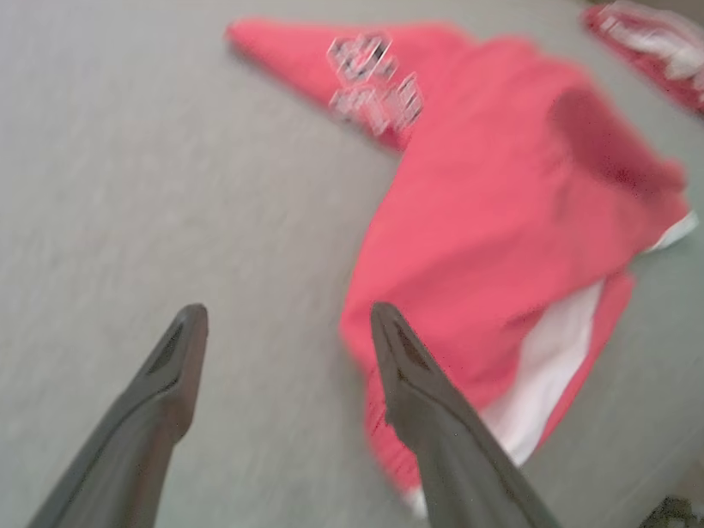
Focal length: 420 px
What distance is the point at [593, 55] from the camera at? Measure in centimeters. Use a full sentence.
The point at [593, 55] lies at roughly 43.6 cm from the camera.

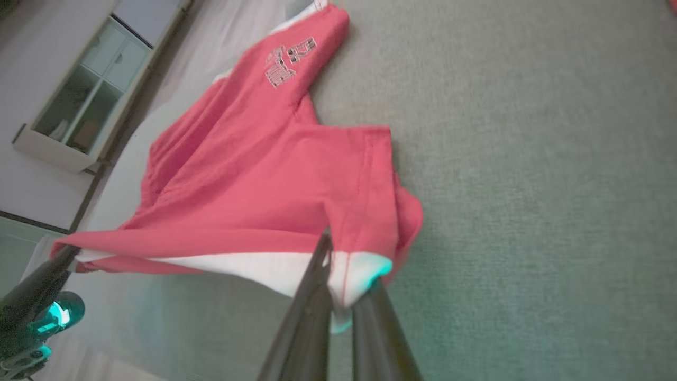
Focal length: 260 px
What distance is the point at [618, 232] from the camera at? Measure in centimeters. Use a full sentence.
The point at [618, 232] lies at roughly 11.4 cm from the camera.

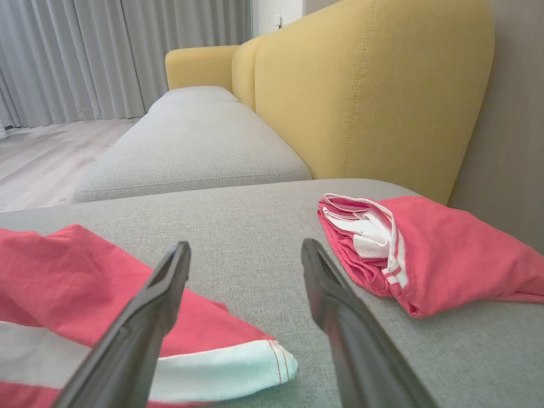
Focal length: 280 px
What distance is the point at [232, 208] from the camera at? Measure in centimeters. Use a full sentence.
The point at [232, 208] lies at roughly 37.3 cm from the camera.

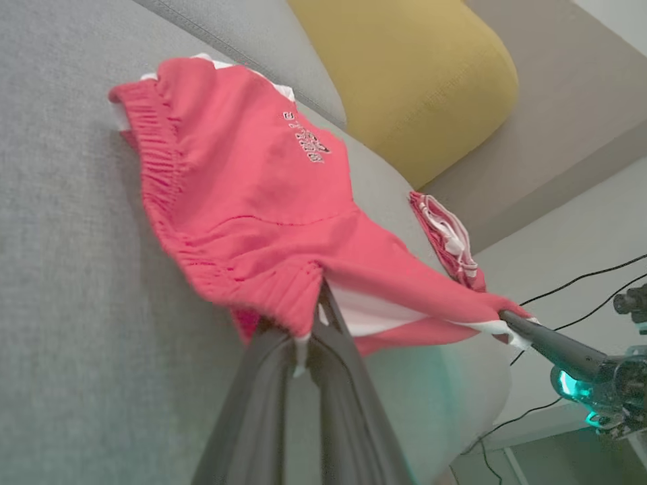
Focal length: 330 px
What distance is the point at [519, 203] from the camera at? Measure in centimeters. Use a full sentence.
The point at [519, 203] lies at roughly 91.1 cm from the camera.

